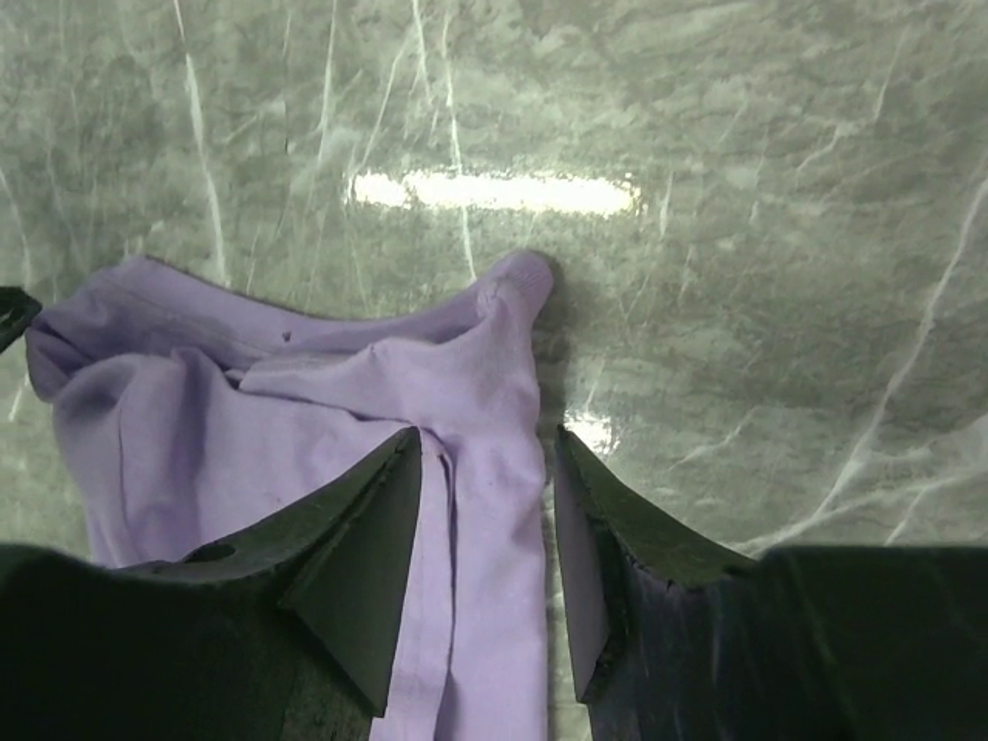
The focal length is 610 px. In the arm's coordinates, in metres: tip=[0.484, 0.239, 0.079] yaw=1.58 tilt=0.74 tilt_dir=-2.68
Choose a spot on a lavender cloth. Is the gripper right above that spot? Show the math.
Lavender cloth: at (210, 405)
Spot straight below the gripper: (559, 385)
Error right in the image ≈ -0.143 m
Error up in the image ≈ -0.019 m
Image right, in the arm's axes = (cos(yaw), sin(yaw)) = (cos(1.58), sin(1.58)) = (-0.009, 1.000)
Image up, in the arm's axes = (-sin(yaw), cos(yaw)) = (-1.000, -0.009)
Move = error right × image right + error up × image up = -0.143 × (-0.009, 1.000) + (-0.019) × (-1.000, -0.009) = (0.020, -0.143) m
Goal = tip + move = (0.484, 0.239) + (0.020, -0.143) = (0.504, 0.096) m
Length of the move = √(0.020² + (-0.143)²) = 0.144 m
Lined up (within 0.02 m)? 0.144 ≥ 0.02, so no
